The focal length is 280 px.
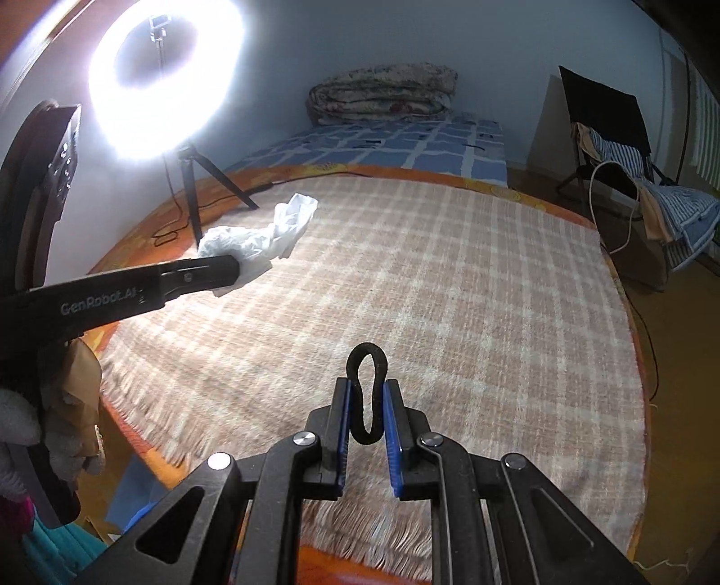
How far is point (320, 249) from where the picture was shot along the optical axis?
34.3 centimetres

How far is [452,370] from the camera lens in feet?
0.71

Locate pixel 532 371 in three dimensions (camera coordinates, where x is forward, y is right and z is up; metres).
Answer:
(0.205, 0.148, -0.051)

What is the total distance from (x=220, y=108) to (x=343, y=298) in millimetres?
1075

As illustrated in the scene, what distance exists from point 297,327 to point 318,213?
0.730 ft

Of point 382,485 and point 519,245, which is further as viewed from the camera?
point 519,245

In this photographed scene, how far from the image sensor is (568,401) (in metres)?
0.18

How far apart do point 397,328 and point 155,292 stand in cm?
19.7

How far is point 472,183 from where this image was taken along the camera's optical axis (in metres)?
0.48

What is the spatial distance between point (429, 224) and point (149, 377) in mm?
401

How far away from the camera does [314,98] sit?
43.81 inches

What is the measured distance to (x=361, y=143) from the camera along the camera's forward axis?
2.668 ft

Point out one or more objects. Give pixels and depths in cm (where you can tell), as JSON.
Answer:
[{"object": "black elastic hair band", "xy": [367, 396]}, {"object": "ring light", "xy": [166, 76]}, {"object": "tissue", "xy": [266, 234], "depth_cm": 15.7}, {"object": "folded quilt", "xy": [383, 92], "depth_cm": 101.4}]

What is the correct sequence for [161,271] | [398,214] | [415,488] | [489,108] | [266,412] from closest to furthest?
[415,488] → [161,271] → [266,412] → [398,214] → [489,108]

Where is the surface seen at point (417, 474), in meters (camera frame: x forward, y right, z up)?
(0.065, 0.015, -0.044)

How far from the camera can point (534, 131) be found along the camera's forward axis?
1.14m

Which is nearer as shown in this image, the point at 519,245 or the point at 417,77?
the point at 519,245

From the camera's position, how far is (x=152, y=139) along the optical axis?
274 millimetres
